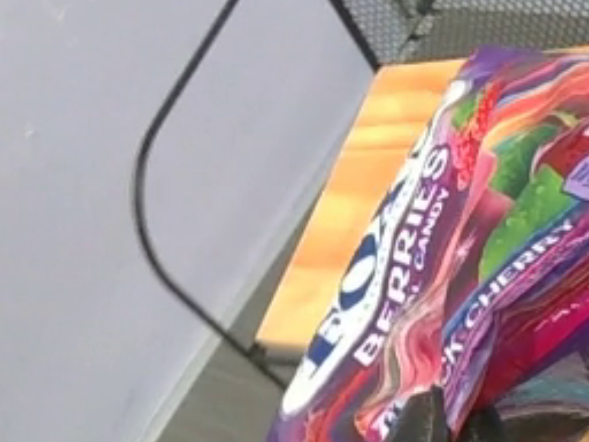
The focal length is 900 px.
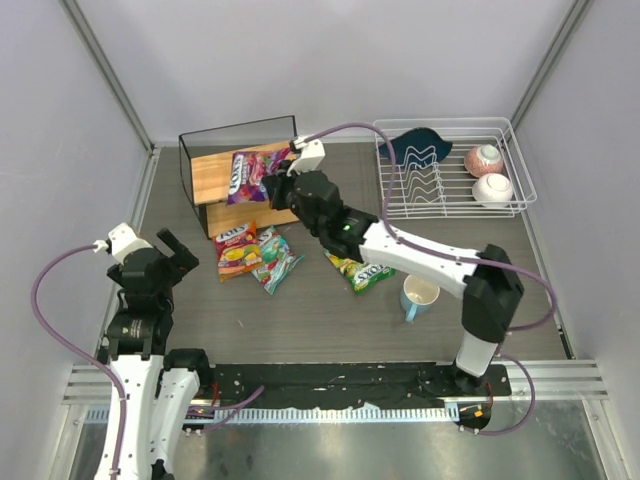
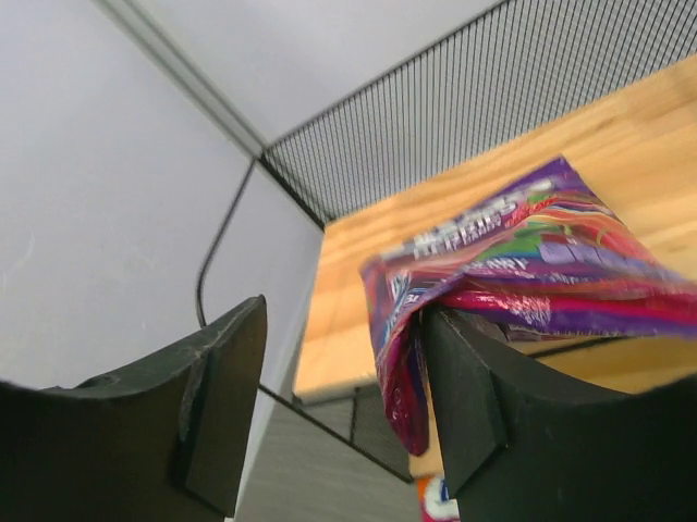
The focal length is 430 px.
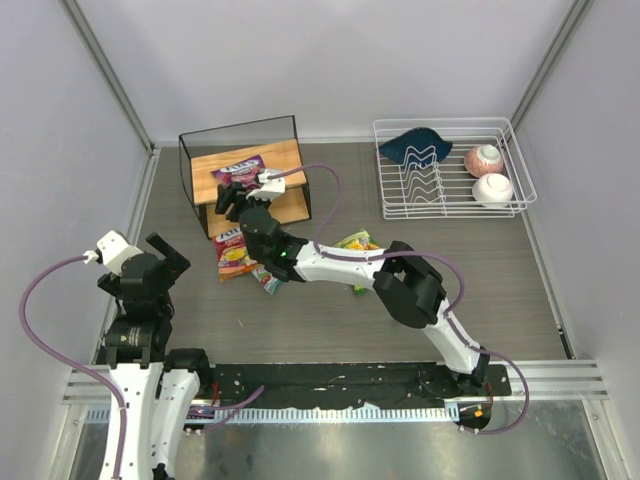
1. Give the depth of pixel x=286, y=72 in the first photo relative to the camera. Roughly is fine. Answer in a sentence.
Pixel x=286, y=72 in the first photo sits 72 centimetres from the camera.
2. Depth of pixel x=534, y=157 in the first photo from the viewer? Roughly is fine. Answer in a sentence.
The depth at pixel x=534, y=157 in the first photo is 15 centimetres.
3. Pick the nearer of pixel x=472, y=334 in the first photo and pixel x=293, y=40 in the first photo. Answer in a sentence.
Between pixel x=472, y=334 in the first photo and pixel x=293, y=40 in the first photo, the lens is nearest to pixel x=472, y=334 in the first photo.
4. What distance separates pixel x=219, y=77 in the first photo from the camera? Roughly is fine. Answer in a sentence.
Along the camera's viewing axis, pixel x=219, y=77 in the first photo is 68 centimetres out.
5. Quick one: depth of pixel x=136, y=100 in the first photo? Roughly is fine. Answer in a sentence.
Measured from the camera, pixel x=136, y=100 in the first photo is 64 centimetres away.
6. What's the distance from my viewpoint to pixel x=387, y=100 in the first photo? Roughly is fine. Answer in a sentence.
The depth at pixel x=387, y=100 in the first photo is 42 centimetres.
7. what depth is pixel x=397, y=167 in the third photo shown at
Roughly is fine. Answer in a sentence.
The depth of pixel x=397, y=167 in the third photo shown is 60 centimetres.
